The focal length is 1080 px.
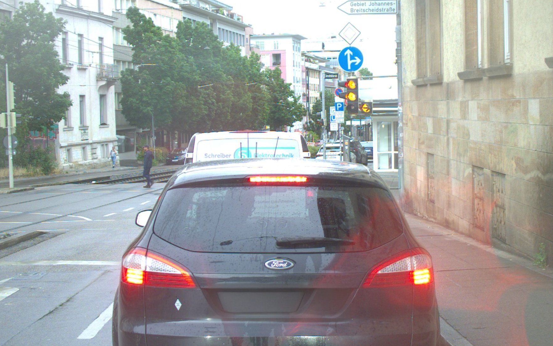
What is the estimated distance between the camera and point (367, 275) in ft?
17.6

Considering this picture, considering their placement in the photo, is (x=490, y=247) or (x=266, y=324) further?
(x=490, y=247)

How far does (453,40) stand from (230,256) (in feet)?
46.7

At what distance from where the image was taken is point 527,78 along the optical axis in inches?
535

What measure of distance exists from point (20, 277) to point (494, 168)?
6918 millimetres

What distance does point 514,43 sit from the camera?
15.1 m

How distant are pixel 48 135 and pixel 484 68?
5875cm

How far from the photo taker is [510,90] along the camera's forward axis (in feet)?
47.9

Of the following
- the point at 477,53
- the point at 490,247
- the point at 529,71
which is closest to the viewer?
the point at 529,71

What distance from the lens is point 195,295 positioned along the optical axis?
5.26 metres

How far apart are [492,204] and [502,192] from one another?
0.95 meters

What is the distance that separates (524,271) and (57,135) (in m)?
62.7

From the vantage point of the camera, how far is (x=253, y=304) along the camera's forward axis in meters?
5.29

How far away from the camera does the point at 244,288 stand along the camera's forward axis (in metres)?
5.22

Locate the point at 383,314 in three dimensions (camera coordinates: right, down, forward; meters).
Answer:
(0.52, 0.69, 5.30)

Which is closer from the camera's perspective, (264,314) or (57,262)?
(264,314)

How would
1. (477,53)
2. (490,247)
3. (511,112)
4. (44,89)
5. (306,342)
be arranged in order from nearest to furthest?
(306,342), (511,112), (490,247), (477,53), (44,89)

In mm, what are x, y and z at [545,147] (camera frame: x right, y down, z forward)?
(3187, -303, 12818)

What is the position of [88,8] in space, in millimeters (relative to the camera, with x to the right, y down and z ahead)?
(-13084, -11398, 75410)

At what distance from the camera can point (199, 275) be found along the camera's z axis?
533 cm

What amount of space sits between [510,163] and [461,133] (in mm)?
3697

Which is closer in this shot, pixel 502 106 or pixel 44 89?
pixel 502 106

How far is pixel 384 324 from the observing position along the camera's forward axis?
5.42 meters
